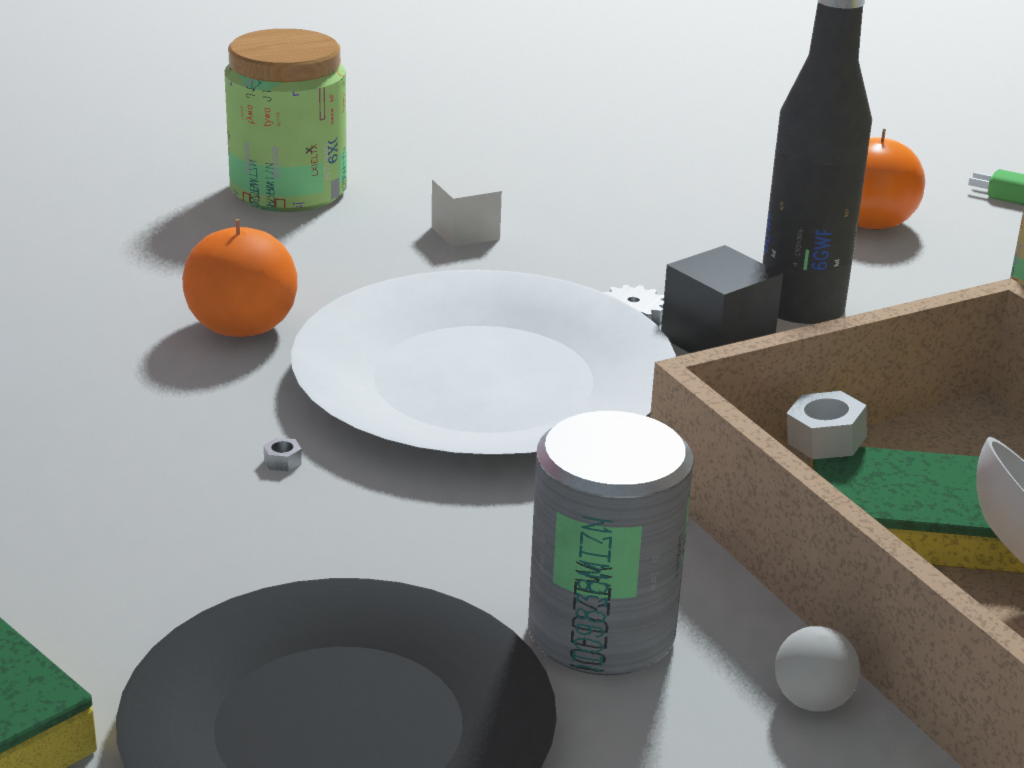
(1) What is the depth value of the spot at pixel <105, 592>?
A) 53 centimetres
B) 32 centimetres
C) 90 centimetres
Solution: C)
(2) Can you tell if the nut seen at <282, 454> is closer to the camera than the cube seen at <466, 209>?
A) Yes
B) No
Solution: A)
(3) what is distance of the block seen at <719, 300> to the camera
A) 56 centimetres
B) 111 centimetres
Solution: B)
(4) From where this photo was taken, how far away is the spot at pixel <810, 684>?
A) 123 centimetres
B) 81 centimetres
C) 185 centimetres
D) 54 centimetres
Solution: B)
(5) Less than 50 centimetres from the camera: is that where the spot at pixel <505, 335> is?
A) Yes
B) No
Solution: B)
